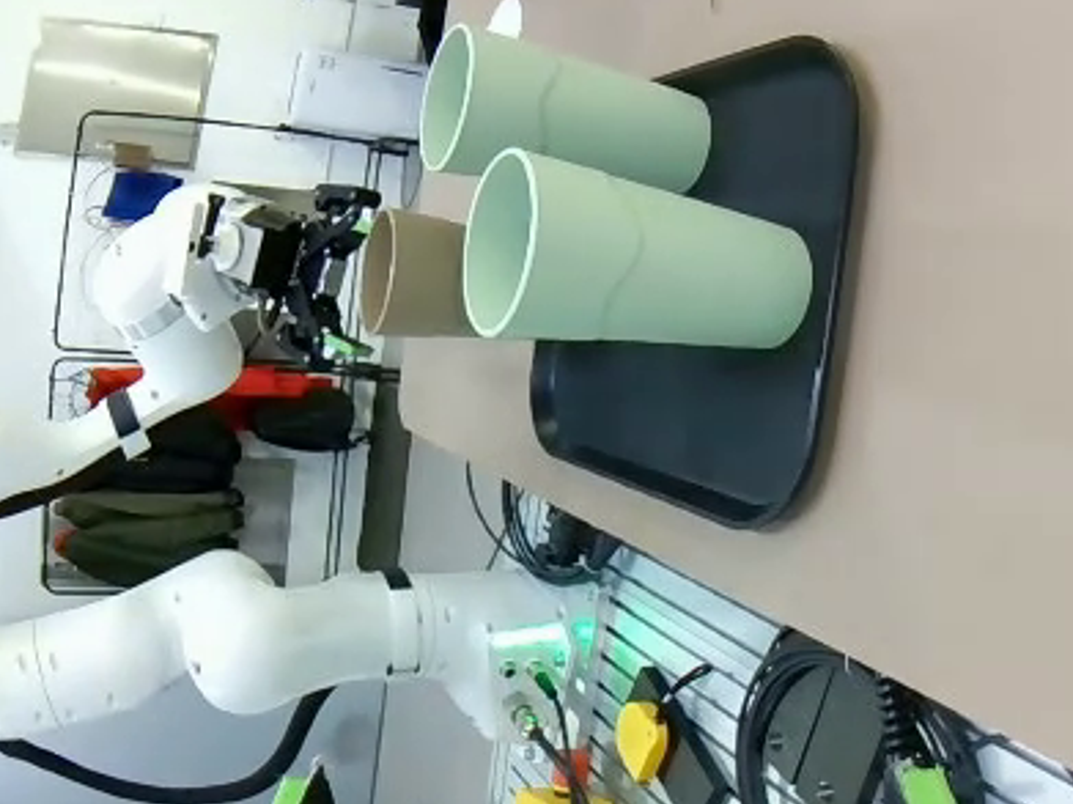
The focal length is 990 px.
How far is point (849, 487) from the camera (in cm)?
46.1
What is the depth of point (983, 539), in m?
0.385
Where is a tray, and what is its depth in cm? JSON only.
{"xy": [706, 429], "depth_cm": 57.0}
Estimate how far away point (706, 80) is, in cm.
55.6
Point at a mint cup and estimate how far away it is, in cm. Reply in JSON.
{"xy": [577, 256], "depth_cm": 41.6}
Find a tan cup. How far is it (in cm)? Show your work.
Location: (413, 286)
Edge pixels: (418, 215), (418, 336)
Apparent size = 336 − 215 = 121 px
Physical size ≈ 7.9 cm
Depth = focal length × physical size ÷ apparent size = 990 × 7.9 ÷ 121 = 64.6 cm
